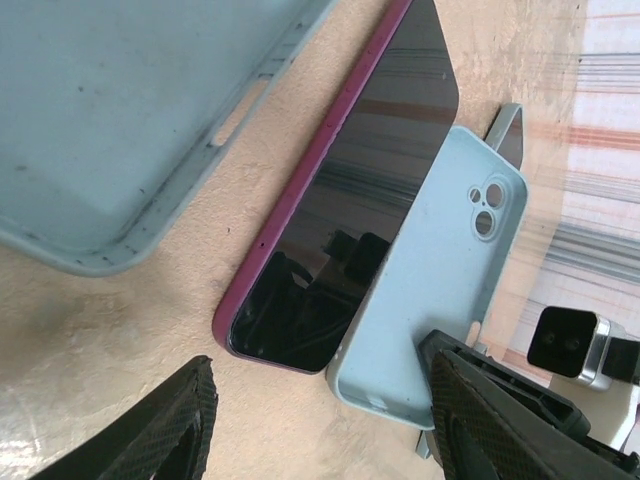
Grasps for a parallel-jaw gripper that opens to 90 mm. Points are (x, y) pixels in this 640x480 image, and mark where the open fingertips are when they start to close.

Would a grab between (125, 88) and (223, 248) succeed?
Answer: Yes

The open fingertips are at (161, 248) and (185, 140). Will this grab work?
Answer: No

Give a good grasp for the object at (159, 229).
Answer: [[131, 158], [206, 225]]

